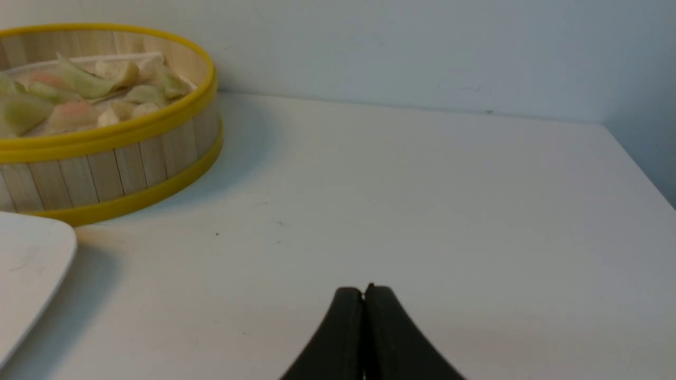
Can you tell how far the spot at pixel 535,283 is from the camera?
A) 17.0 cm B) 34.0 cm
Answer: B
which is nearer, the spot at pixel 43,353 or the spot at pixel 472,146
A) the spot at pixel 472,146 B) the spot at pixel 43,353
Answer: B
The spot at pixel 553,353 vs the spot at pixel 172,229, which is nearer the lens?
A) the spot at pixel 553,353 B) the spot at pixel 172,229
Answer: A
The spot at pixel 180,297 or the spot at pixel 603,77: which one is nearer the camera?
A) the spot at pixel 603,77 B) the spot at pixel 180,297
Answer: B
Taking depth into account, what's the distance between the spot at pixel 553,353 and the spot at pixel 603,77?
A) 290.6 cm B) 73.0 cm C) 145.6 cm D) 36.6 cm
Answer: D
